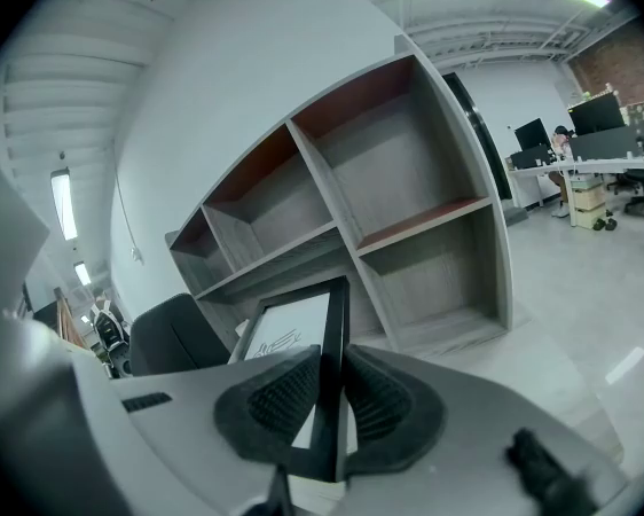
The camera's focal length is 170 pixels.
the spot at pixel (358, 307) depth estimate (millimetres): 478
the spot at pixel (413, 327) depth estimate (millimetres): 408
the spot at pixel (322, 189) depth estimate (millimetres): 280
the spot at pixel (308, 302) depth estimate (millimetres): 155
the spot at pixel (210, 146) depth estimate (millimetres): 474
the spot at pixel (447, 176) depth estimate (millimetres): 297
